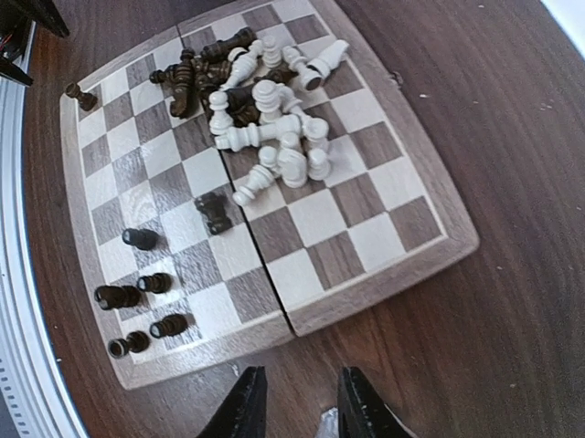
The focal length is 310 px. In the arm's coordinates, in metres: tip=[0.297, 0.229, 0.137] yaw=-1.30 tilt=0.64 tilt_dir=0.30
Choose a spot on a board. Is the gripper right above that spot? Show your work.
Board: at (317, 251)
Spot straight below the gripper: (305, 336)
Gap right in the image ~ 0.008 m
Gap up in the image ~ 0.055 m
Image right, in the arm's axes = (cos(yaw), sin(yaw)) = (cos(-1.30), sin(-1.30)) = (0.267, -0.964)
Image up, in the arm's axes = (-sin(yaw), cos(yaw)) = (0.964, 0.267)
Move = gap right * image right + gap up * image up = 0.008 * (0.267, -0.964) + 0.055 * (0.964, 0.267) = (0.055, 0.007) m
Goal = tip + move = (0.297, 0.229) + (0.055, 0.007) = (0.352, 0.236) m
Distance to move = sqrt(0.055**2 + 0.007**2) = 0.055 m
Lined up (within 0.02 m)? 0.055 >= 0.02, so no
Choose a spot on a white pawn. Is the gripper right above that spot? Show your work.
White pawn: at (220, 122)
Spot straight below the gripper: (305, 336)
Gap right in the image ~ -0.053 m
Gap up in the image ~ 0.135 m
Image right, in the arm's axes = (cos(yaw), sin(yaw)) = (cos(-1.30), sin(-1.30)) = (0.267, -0.964)
Image up, in the arm's axes = (-sin(yaw), cos(yaw)) = (0.964, 0.267)
Move = gap right * image right + gap up * image up = -0.053 * (0.267, -0.964) + 0.135 * (0.964, 0.267) = (0.116, 0.087) m
Goal = tip + move = (0.297, 0.229) + (0.116, 0.087) = (0.413, 0.316) m
Distance to move = sqrt(0.116**2 + 0.087**2) = 0.145 m
Lined up (within 0.02 m)? 0.145 >= 0.02, so no
